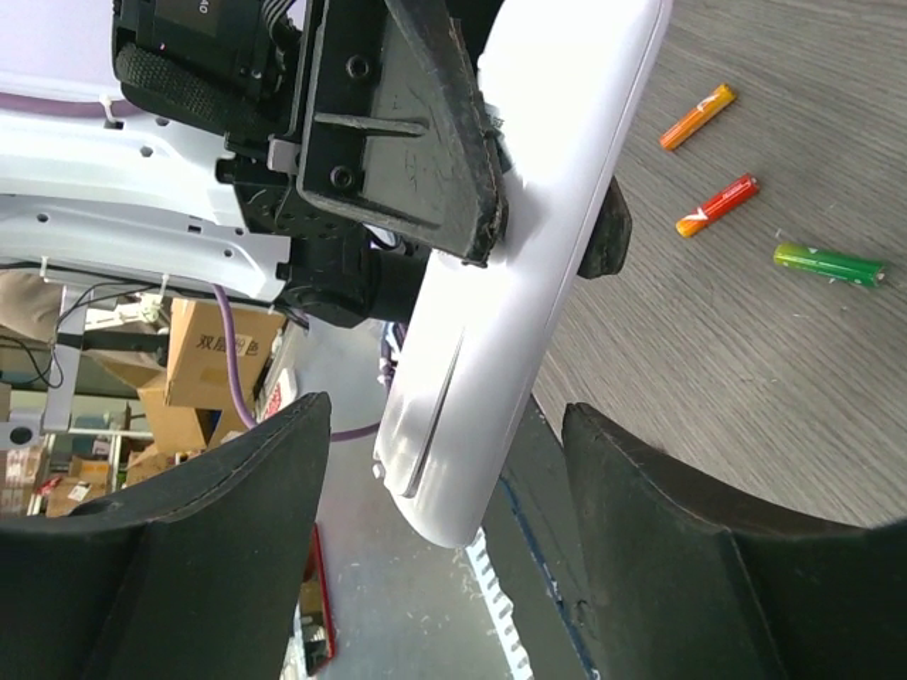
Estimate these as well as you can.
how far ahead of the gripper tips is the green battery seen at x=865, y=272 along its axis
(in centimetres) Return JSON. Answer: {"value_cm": 7.8}
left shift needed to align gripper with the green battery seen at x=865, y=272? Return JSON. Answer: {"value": false}
